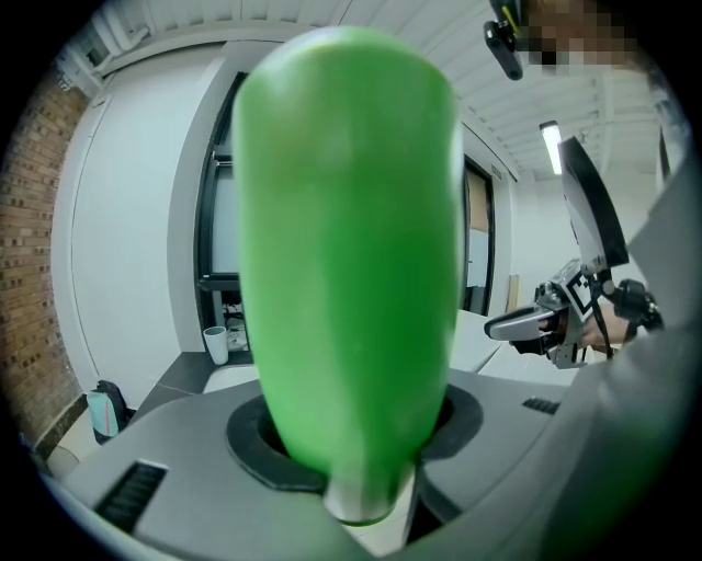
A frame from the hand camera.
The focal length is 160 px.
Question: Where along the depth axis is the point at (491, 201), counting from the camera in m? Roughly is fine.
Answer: About 2.1 metres.

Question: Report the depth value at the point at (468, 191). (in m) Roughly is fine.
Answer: About 1.8 metres.

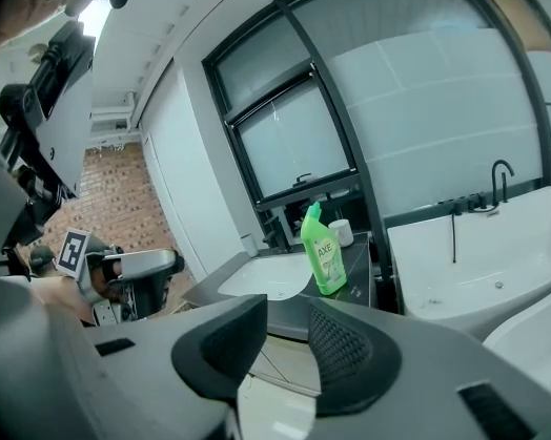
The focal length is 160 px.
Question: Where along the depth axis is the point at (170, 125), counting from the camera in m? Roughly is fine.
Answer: About 1.3 metres.

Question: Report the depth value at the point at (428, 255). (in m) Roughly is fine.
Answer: About 0.5 metres.

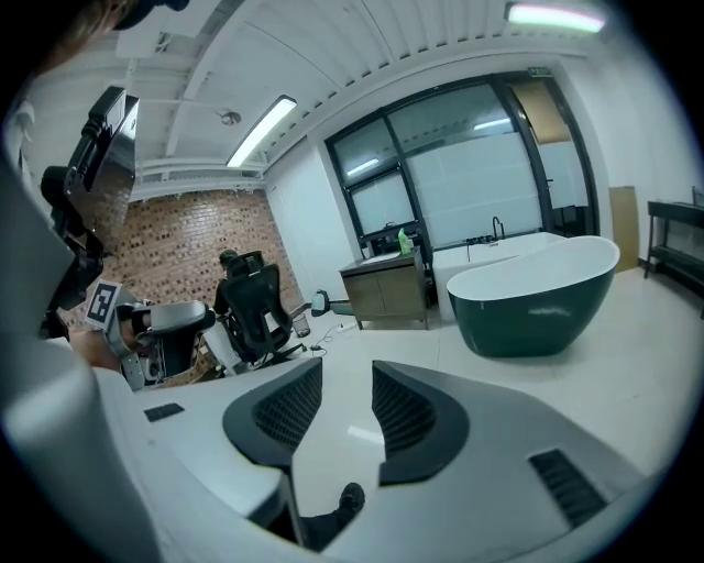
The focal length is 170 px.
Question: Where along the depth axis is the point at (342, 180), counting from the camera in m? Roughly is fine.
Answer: About 2.3 metres.

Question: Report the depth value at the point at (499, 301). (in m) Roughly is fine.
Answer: About 0.7 metres.

